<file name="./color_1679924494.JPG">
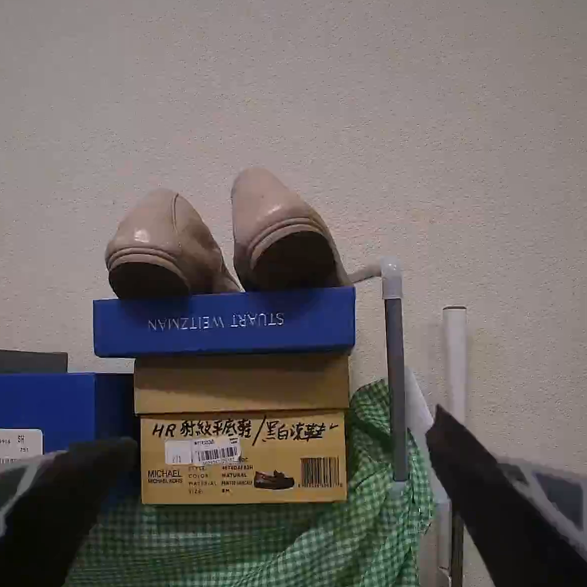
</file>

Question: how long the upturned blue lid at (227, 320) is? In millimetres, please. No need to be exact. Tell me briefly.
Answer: In real life, the upturned blue lid at (227, 320) is about 167 mm long.

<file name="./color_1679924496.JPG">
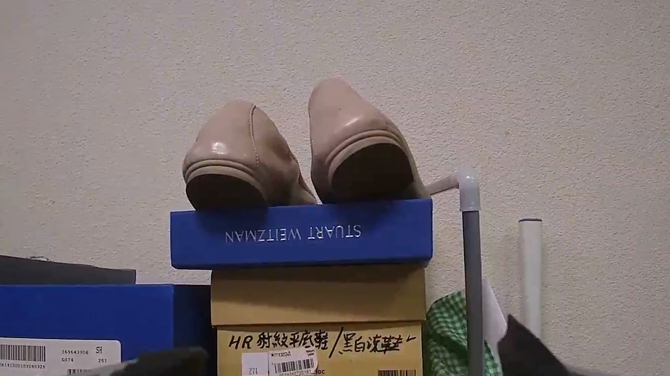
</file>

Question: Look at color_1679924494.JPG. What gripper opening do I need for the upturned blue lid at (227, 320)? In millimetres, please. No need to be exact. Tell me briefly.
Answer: The estimated width of the upturned blue lid at (227, 320) is 37 mm.

